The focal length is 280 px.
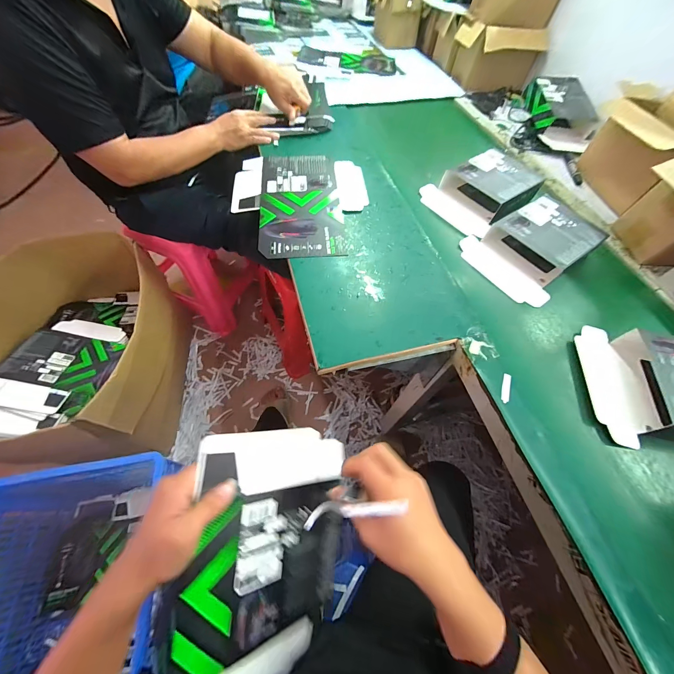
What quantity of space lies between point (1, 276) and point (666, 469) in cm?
164.4

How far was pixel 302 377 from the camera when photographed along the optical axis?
1.273 m

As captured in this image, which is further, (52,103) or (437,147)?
(437,147)

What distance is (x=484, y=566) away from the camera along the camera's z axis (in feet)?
3.260

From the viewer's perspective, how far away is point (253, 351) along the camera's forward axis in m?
1.318

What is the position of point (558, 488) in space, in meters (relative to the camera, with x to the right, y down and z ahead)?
(0.288, 0.197, 0.370)

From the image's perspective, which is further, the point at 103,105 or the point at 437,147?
the point at 437,147

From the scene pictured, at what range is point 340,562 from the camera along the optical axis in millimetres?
585

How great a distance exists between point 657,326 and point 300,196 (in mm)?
800

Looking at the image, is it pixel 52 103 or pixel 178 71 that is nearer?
pixel 52 103

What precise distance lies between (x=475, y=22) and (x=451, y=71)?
0.152 m

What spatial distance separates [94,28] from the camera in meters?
0.599

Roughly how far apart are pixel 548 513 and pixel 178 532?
446 mm

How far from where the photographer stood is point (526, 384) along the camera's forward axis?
460mm

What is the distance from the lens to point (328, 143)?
81.0cm

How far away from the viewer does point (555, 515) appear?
364 millimetres

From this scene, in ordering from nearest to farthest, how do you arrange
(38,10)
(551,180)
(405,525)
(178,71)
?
(405,525) < (38,10) < (551,180) < (178,71)

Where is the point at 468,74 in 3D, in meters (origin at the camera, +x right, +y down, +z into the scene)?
(0.472, -0.939, 1.019)

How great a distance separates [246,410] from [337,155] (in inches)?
38.20

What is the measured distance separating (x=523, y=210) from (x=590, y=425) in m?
0.448

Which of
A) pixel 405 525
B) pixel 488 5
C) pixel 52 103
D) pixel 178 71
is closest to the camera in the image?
pixel 405 525

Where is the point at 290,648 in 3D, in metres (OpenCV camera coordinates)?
(-0.062, 0.417, 0.382)

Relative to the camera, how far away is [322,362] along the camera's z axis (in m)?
0.455
